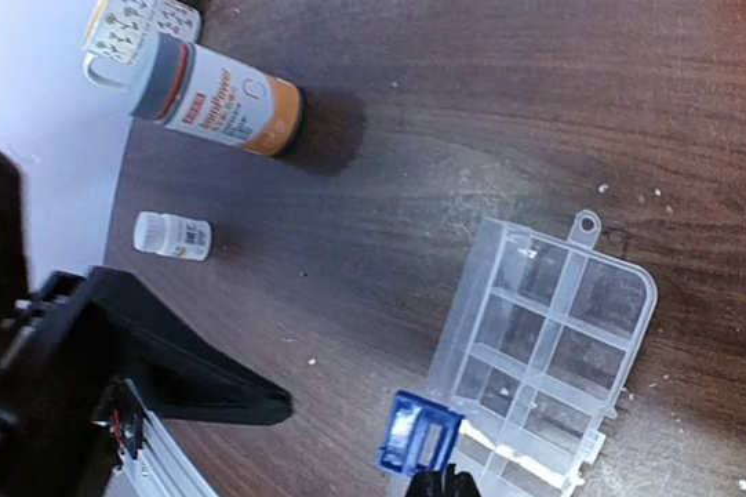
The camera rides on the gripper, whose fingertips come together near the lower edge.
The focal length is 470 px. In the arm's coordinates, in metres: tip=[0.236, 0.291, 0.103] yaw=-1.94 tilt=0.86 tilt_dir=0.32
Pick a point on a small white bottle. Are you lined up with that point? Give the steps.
Small white bottle: pixel (167, 235)
Where the gripper would land, going straight down: (584, 422)
Offset right in the image ~ -0.285 m
Offset up in the image ~ 0.106 m
Image right, in the arm's axes = (cos(yaw), sin(yaw)) = (cos(-1.94), sin(-1.94)) = (-0.361, -0.933)
Image up, in the arm's axes = (-sin(yaw), cos(yaw)) = (0.933, -0.361)
Move = offset right * image right + offset up * image up = -0.285 * (-0.361, -0.933) + 0.106 * (0.933, -0.361) = (0.202, 0.228) m
Target = tip + move = (0.236, 0.291) + (0.202, 0.228) = (0.438, 0.519) m
Distance to move = sqrt(0.202**2 + 0.228**2) = 0.305 m
Lined up (within 0.02 m)? 0.305 >= 0.02, so no
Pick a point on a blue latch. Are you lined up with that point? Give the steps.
Blue latch: pixel (424, 428)
Where the gripper would land, going straight down: (584, 422)
Offset right in the image ~ -0.019 m
Offset up in the image ~ 0.010 m
Image right, in the arm's axes = (cos(yaw), sin(yaw)) = (cos(-1.94), sin(-1.94)) = (-0.361, -0.933)
Image up, in the arm's axes = (-sin(yaw), cos(yaw)) = (0.933, -0.361)
Move = offset right * image right + offset up * image up = -0.019 * (-0.361, -0.933) + 0.010 * (0.933, -0.361) = (0.016, 0.014) m
Target = tip + move = (0.236, 0.291) + (0.016, 0.014) = (0.252, 0.305) m
Distance to move = sqrt(0.016**2 + 0.014**2) = 0.021 m
Lined up (within 0.02 m)? 0.021 >= 0.02, so no
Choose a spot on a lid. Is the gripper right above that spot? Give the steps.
Lid: pixel (160, 66)
Where the gripper would land, going straight down: (584, 422)
Offset right in the image ~ -0.165 m
Offset up in the image ~ 0.170 m
Image right, in the arm's axes = (cos(yaw), sin(yaw)) = (cos(-1.94), sin(-1.94)) = (-0.361, -0.933)
Image up, in the arm's axes = (-sin(yaw), cos(yaw)) = (0.933, -0.361)
Move = offset right * image right + offset up * image up = -0.165 * (-0.361, -0.933) + 0.170 * (0.933, -0.361) = (0.218, 0.093) m
Target = tip + move = (0.236, 0.291) + (0.218, 0.093) = (0.454, 0.384) m
Distance to move = sqrt(0.218**2 + 0.093**2) = 0.237 m
Lined up (within 0.02 m)? 0.237 >= 0.02, so no
